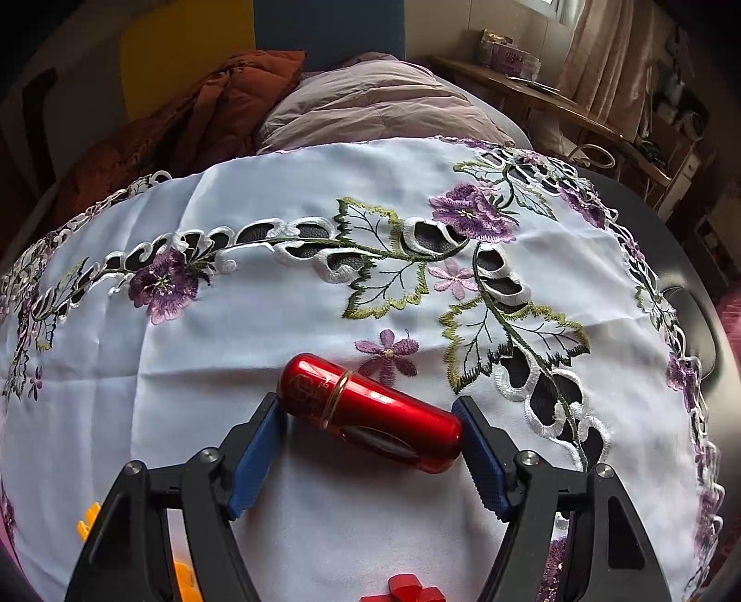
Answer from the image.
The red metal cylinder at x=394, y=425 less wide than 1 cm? no
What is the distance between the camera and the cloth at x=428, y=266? 15.1 cm
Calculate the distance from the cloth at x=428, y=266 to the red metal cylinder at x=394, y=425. 9.0 cm
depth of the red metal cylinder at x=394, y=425 9.6 cm
